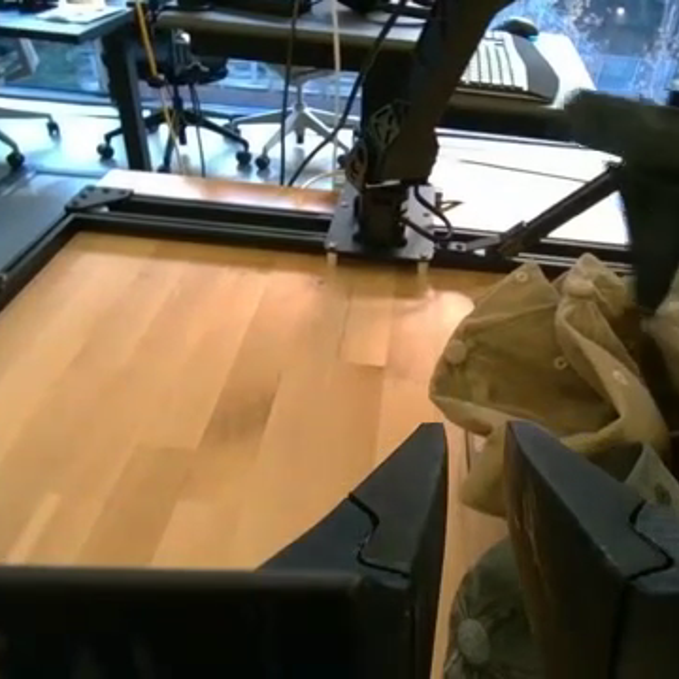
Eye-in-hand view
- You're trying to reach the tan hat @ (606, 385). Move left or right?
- To grasp the tan hat @ (606, 385), the jaws have to slide right.
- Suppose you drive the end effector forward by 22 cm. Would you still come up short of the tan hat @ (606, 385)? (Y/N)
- N
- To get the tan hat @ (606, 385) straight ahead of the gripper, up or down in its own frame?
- For pointing at the tan hat @ (606, 385), the required vertical shift in the end effector's frame is down.
